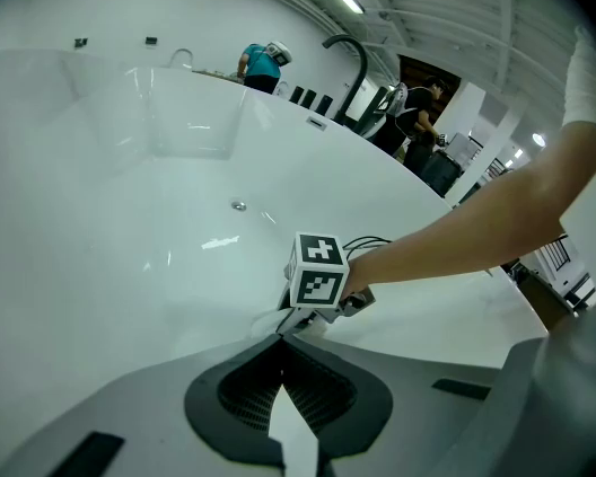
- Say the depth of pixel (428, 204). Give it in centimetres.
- 39.5 centimeters
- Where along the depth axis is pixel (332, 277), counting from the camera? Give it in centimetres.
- 20.1 centimeters
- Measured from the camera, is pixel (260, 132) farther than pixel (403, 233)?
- yes
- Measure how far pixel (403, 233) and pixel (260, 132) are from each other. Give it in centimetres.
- 80.4 centimeters
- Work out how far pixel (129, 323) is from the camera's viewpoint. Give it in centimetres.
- 23.2 centimeters
